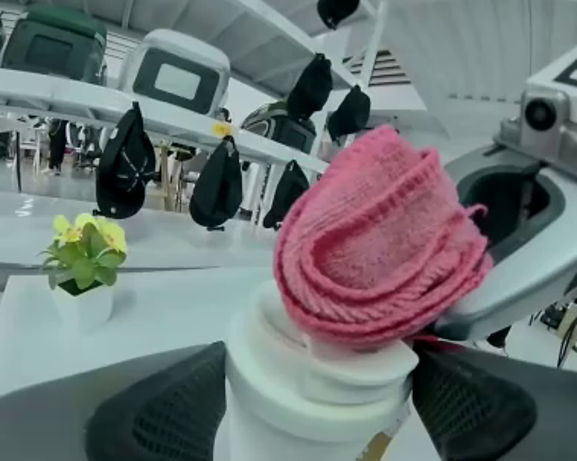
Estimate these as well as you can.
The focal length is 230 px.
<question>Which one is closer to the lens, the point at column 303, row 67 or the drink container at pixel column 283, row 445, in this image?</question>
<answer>The drink container at pixel column 283, row 445</answer>
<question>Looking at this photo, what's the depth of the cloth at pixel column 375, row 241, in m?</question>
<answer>0.059 meters</answer>
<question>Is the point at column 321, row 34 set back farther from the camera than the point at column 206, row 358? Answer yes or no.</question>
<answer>Yes</answer>
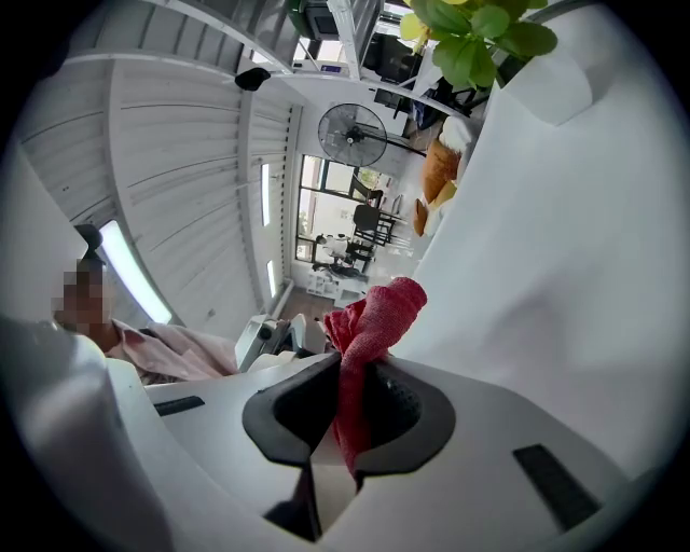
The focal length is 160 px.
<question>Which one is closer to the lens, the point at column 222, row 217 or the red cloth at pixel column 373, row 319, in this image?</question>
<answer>The red cloth at pixel column 373, row 319</answer>
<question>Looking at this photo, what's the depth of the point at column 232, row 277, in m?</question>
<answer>2.794 meters</answer>
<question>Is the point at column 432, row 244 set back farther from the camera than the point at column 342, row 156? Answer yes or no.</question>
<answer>No</answer>
